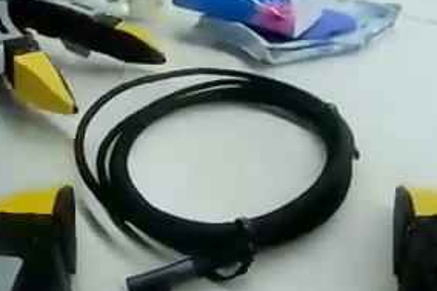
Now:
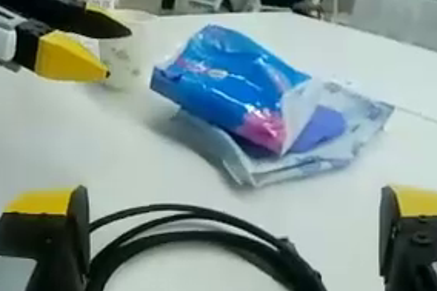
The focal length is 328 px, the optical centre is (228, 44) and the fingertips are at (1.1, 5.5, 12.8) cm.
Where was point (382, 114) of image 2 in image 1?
[390, 12]
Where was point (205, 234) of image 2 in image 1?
[227, 92]
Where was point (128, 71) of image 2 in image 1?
[151, 3]
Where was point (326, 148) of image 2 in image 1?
[338, 38]
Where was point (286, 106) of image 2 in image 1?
out of view
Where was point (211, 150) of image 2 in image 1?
[231, 41]
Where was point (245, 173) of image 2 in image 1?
[262, 49]
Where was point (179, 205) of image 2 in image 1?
[202, 69]
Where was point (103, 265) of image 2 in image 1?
[133, 121]
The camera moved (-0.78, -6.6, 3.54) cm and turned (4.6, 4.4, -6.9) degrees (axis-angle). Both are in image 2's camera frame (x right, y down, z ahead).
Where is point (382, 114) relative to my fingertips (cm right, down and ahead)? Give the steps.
Same point in image 1: (390, 12)
Lens distortion: too large to triangulate
Estimated depth ≈ 33.9 cm
Right of the camera ≈ 17.5 cm
Down from the camera ≈ 8.0 cm
Offset = (right, down, depth) − fingertips = (17.5, 8.0, 33.9) − (1.1, 5.5, 12.8) = (16.4, 2.5, 21.1) cm
Between the fingers? no
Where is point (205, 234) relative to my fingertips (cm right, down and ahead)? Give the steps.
Same point in image 1: (227, 92)
Lens distortion: too large to triangulate
Estimated depth ≈ 16.9 cm
Right of the camera ≈ -1.4 cm
Down from the camera ≈ 11.2 cm
Offset = (right, down, depth) − fingertips = (-1.4, 11.2, 16.9) − (1.1, 5.5, 12.8) = (-2.5, 5.7, 4.1) cm
Between the fingers? no
